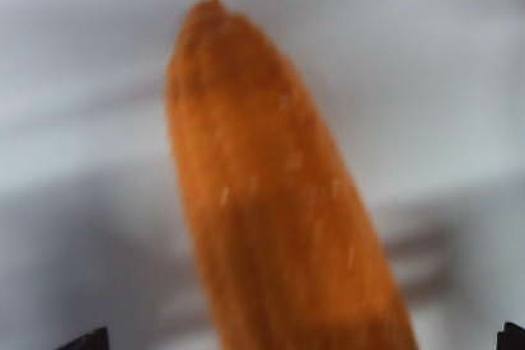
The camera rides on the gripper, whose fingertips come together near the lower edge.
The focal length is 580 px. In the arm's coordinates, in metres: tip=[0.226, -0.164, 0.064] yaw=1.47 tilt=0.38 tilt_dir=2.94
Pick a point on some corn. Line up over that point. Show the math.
Corn: at (298, 304)
Spot straight below the gripper: (305, 345)
Gap right in the image ≈ -0.002 m
Gap up in the image ≈ 0.010 m
Image right, in the arm's axes = (cos(yaw), sin(yaw)) = (cos(1.47), sin(1.47)) = (0.101, 0.995)
Image up, in the arm's axes = (-sin(yaw), cos(yaw)) = (-0.995, 0.101)
Move = gap right × image right + gap up × image up = -0.002 × (0.101, 0.995) + 0.010 × (-0.995, 0.101) = (-0.010, -0.001) m
Goal = tip + move = (0.226, -0.164) + (-0.010, -0.001) = (0.216, -0.165) m
Distance to move = √((-0.010)² + (-0.001)²) = 0.010 m
Lined up before the move (within 0.02 m)? 0.010 < 0.02, so yes
